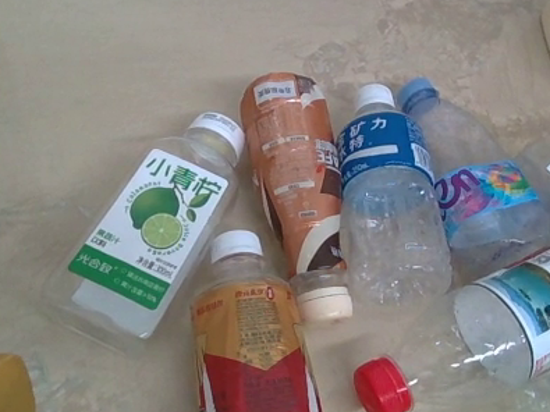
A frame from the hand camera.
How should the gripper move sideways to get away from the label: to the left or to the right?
Right.
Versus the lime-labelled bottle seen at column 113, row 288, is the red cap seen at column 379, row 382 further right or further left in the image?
Right.
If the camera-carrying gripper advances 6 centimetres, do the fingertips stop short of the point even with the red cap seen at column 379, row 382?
Yes.
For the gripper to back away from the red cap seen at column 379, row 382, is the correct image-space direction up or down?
Up.
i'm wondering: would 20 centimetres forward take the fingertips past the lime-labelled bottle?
Yes.
